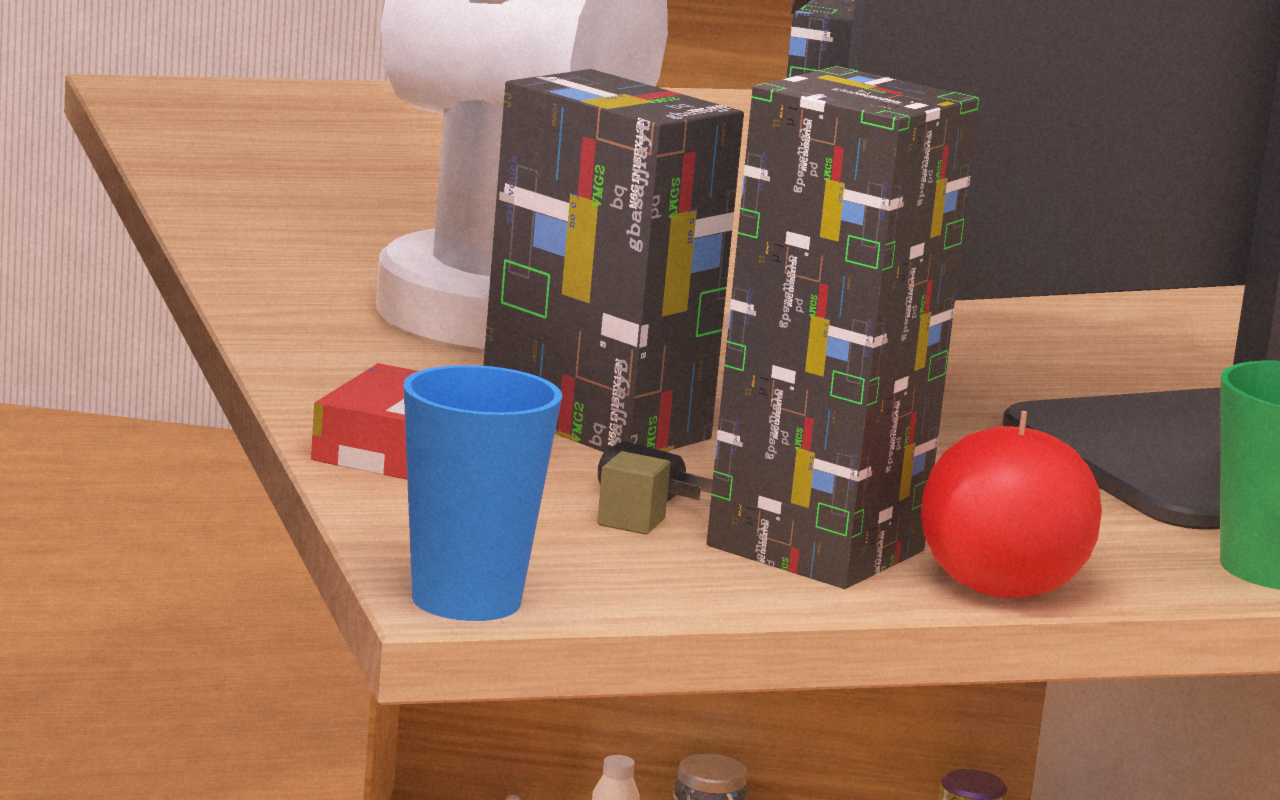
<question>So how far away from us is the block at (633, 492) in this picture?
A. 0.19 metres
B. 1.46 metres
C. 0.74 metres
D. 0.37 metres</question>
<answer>B</answer>
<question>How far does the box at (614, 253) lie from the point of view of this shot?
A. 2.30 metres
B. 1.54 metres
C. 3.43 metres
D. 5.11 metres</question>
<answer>B</answer>
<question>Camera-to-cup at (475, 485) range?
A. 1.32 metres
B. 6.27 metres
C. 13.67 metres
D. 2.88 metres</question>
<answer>A</answer>
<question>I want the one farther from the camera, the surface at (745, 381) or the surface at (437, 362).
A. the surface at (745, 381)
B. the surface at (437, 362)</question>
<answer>B</answer>
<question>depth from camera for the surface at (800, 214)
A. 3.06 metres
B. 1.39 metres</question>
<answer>B</answer>
